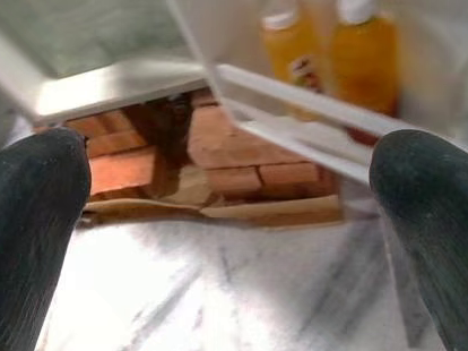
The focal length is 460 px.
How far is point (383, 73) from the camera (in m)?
0.45
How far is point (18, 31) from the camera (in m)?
0.81
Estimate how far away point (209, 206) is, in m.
0.87
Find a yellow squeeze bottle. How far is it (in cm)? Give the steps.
Position in the image: (291, 42)
Edge pixels: (266, 52), (317, 36)
Span in the image = √((317 - 266)² + (52 - 36)²) = 53 px
Physical span ≈ 5.7 cm
Distance from the camera = focal length × physical span / span in the image = 460 × 5.7 / 53 = 49.5 cm
